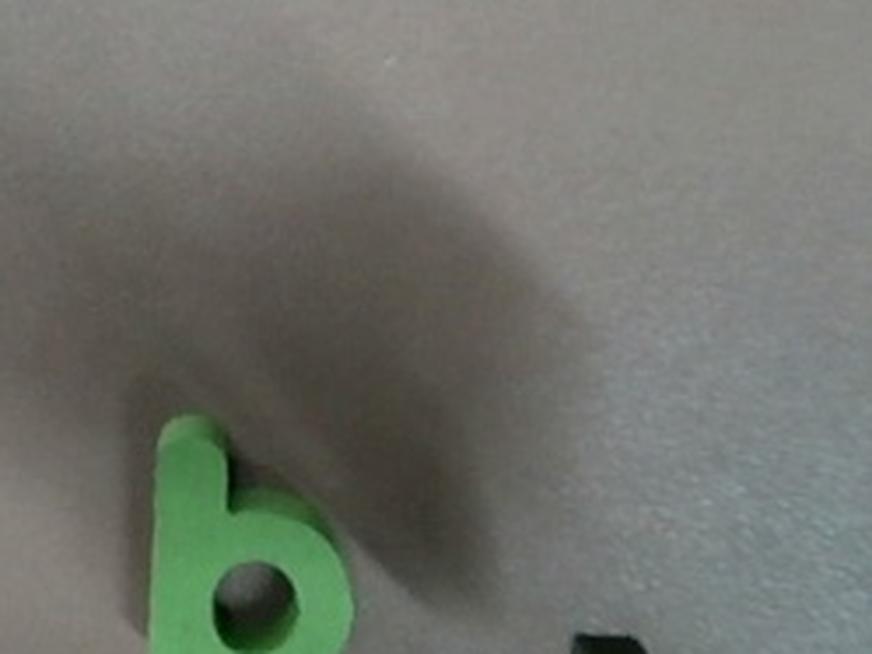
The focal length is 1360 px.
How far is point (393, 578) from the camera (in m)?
0.169
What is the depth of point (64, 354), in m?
0.165
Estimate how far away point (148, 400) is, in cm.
16.6
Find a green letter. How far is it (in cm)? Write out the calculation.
Location: (211, 529)
Edge pixels: (152, 557), (341, 557)
Span in the image = 341 - 152 = 189 px
Real span: about 2.3 cm
Depth = focal length * real span / span in the image = 1360 * 2.3 / 189 = 16.6 cm
